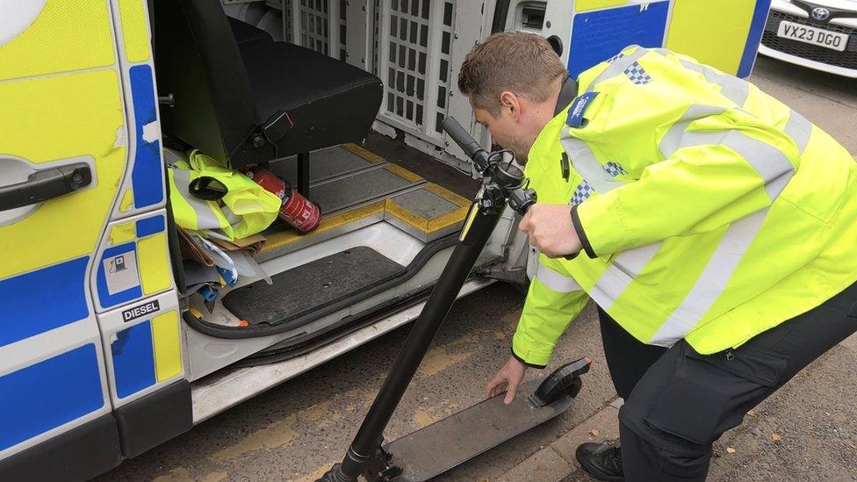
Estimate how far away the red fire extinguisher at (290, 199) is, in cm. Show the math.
Opposite edges: (245, 171), (317, 227)
Real span: about 34.2 cm
Span in pixels = sqrt((317 - 245)^2 + (227 - 171)^2) = 91 px
Focal length: about 720 px
Depth = focal length * real span / span in pixels = 720 * 34.2 / 91 = 270.6 cm
